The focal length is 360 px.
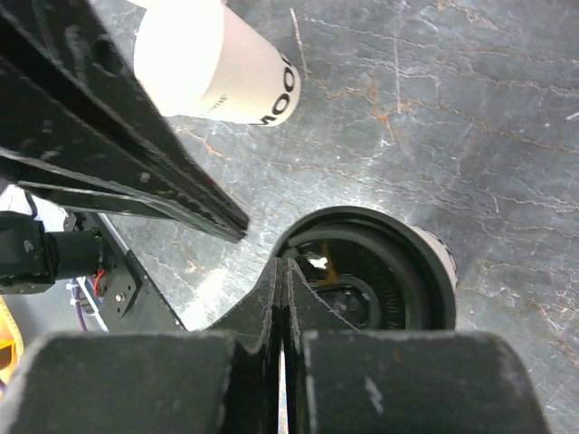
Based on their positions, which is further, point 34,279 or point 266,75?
point 34,279

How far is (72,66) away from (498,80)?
23.8 centimetres

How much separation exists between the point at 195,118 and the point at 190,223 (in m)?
0.275

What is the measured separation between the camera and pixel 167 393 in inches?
1.20

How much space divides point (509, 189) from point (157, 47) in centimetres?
25.6

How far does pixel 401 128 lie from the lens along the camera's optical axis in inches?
10.20

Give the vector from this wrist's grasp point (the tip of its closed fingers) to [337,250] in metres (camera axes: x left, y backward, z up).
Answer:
(-0.023, -0.003, 0.007)

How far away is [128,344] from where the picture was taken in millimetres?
33

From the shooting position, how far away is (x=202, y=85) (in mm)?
220

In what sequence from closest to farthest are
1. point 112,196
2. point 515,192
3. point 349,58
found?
point 112,196 < point 515,192 < point 349,58

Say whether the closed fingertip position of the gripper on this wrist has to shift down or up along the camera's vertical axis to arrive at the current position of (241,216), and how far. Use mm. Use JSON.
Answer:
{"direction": "up", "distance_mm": 21}

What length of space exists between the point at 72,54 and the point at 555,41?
25.2 centimetres

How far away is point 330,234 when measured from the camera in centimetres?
15.2

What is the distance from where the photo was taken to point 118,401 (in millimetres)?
30

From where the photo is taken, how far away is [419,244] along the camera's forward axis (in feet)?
0.480

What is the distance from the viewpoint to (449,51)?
0.240 m

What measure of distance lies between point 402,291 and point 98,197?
125mm

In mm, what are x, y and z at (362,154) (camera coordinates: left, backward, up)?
(-58, -277, 50)

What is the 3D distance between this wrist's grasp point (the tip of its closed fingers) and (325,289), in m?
0.023

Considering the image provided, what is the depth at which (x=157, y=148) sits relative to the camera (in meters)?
0.110

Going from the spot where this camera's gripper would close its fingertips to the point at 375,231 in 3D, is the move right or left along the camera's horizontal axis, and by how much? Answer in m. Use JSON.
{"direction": "right", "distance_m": 0.040}

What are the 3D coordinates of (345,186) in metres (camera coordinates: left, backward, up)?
(-0.046, -0.285, 0.025)

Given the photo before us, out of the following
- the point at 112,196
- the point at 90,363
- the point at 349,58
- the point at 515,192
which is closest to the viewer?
the point at 90,363

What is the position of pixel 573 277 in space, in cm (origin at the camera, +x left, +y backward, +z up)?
(-16.6, -20.3, -3.5)

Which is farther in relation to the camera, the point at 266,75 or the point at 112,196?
the point at 266,75

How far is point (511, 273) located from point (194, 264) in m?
0.296

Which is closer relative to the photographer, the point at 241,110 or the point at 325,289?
the point at 325,289
